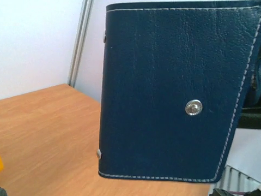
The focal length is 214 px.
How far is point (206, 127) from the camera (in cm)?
11.8
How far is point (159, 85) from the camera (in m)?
0.11
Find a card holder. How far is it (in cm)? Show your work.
Location: (173, 94)
Edges: (102, 84), (247, 92)
Span in the image = √((247 - 102)² + (92 - 84)²) = 145 px
Real span ≈ 7.6 cm
Distance from the camera = focal length · real span / span in the image = 214 · 7.6 / 145 = 11.2 cm
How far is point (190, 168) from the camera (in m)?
0.13
